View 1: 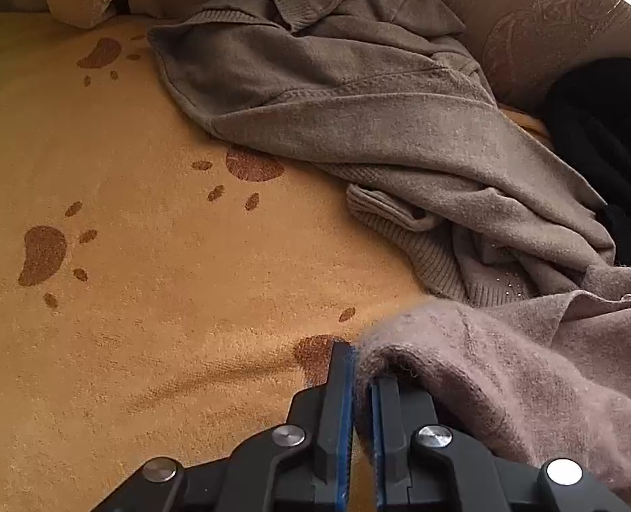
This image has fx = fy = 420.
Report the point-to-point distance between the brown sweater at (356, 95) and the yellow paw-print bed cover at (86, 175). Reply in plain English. Close to 191mm.
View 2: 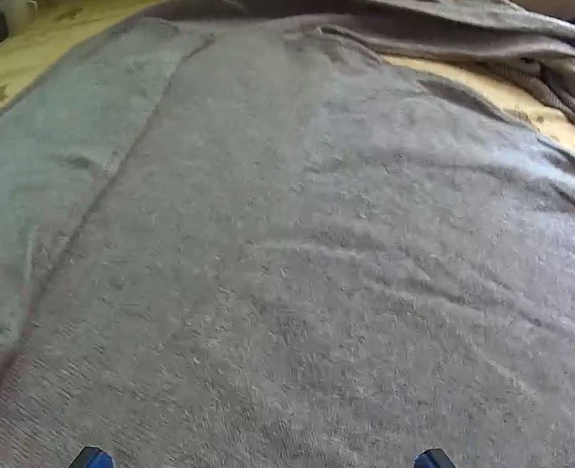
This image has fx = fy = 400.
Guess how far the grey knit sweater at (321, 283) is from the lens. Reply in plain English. Maybe 154mm.
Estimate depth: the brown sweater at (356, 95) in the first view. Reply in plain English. The depth is 261mm.
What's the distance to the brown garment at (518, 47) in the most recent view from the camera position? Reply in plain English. Its depth is about 325mm.
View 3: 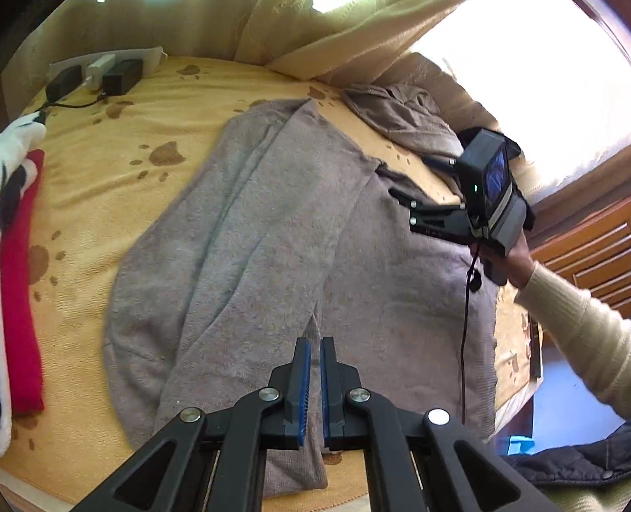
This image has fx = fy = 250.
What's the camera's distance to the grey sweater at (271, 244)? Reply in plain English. Close to 218mm.
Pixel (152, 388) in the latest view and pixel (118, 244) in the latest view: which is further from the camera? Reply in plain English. Pixel (118, 244) in the latest view, it's more distant.
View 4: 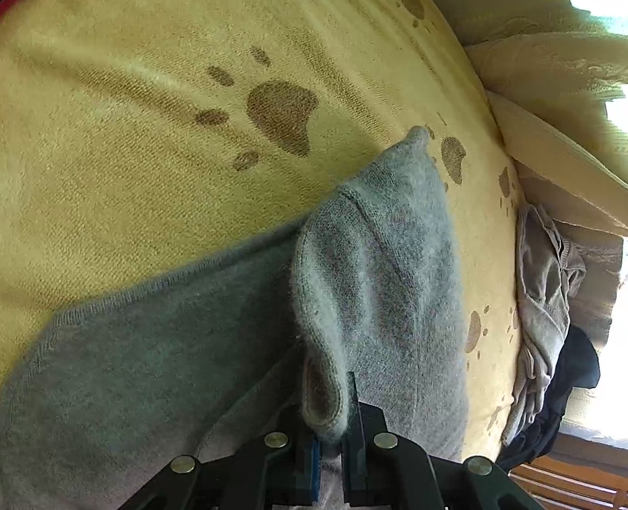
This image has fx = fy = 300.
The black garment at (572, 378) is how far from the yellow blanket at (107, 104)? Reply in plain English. Just about 792mm.
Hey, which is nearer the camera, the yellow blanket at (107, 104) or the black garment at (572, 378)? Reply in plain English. That would be the yellow blanket.
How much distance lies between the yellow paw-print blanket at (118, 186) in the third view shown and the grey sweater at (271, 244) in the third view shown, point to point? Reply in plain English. Best guess: 171mm.
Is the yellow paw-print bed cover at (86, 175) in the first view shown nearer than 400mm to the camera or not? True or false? true
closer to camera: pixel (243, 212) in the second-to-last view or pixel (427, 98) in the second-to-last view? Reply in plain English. Pixel (243, 212) in the second-to-last view is closest.
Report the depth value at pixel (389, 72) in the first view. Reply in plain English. Depth: 270mm.
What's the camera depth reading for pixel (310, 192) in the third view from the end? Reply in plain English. Looks like 186mm.
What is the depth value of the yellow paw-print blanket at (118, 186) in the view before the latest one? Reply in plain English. That's 190mm.
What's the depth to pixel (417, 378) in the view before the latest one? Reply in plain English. Looks like 237mm.
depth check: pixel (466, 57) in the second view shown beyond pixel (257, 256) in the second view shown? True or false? true
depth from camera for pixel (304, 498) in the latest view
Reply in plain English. 56mm, roughly.
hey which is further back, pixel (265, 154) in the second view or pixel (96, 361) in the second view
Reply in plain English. Pixel (265, 154) in the second view is farther.
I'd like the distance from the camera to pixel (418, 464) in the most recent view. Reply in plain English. 56mm from the camera.
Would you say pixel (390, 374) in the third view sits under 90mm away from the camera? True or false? false
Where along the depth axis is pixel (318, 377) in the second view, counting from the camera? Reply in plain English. Approximately 129mm.
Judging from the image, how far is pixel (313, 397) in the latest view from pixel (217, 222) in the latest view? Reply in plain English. Around 74mm, point to point.
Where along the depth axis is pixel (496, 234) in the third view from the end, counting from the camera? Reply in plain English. Around 185mm.
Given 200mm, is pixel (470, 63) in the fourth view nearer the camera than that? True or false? false
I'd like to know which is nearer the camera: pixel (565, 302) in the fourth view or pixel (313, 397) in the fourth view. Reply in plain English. It looks like pixel (313, 397) in the fourth view is nearer.
